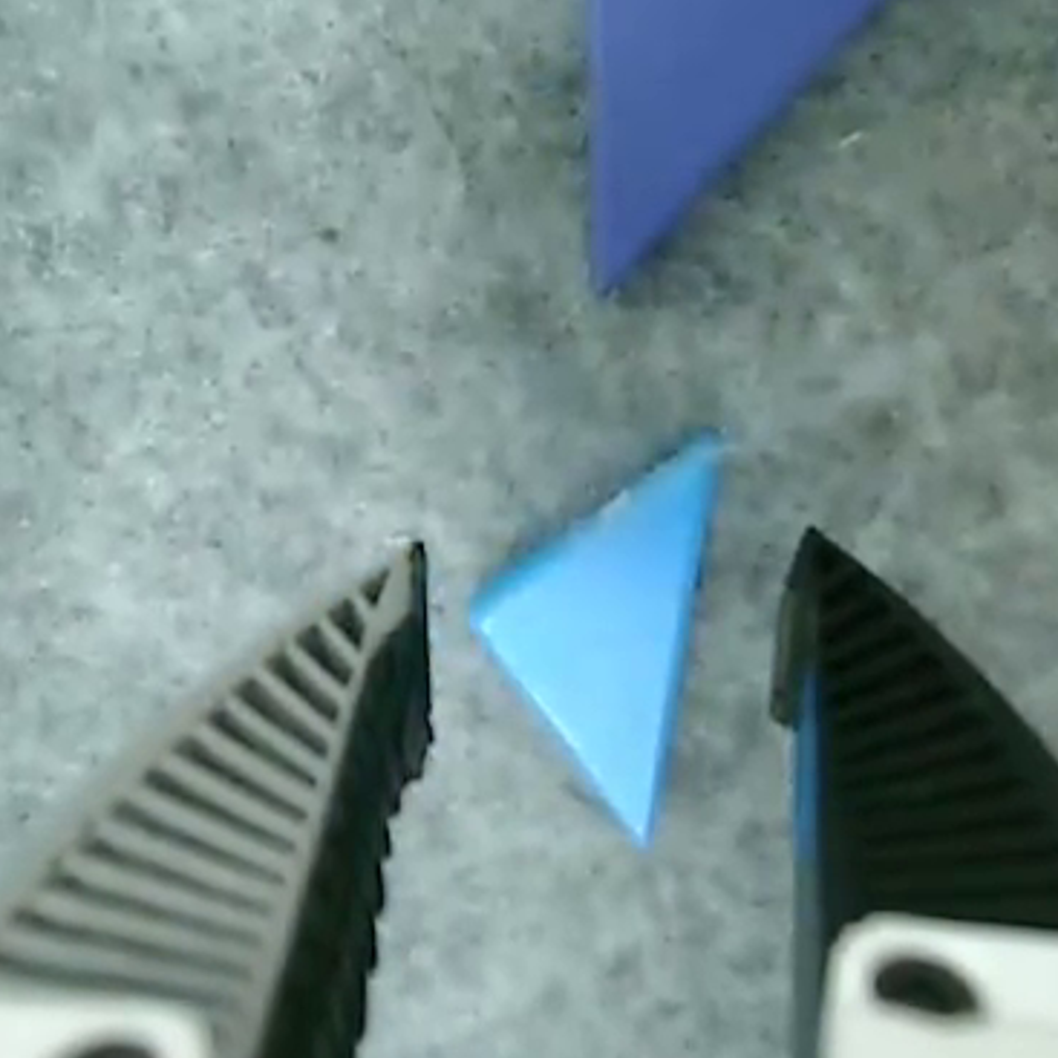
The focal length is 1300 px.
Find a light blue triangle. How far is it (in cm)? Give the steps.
Pixel: (580, 621)
Opposite edges: (473, 604), (686, 641)
Apparent span = sqrt((686 - 473)^2 + (641 - 604)^2) = 216 px
Actual span ≈ 2.4 cm
Depth = focal length * actual span / apparent span = 1300 * 2.4 / 216 = 14.4 cm
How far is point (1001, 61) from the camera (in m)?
0.141
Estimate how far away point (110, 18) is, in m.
0.141
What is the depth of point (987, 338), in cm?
14.6
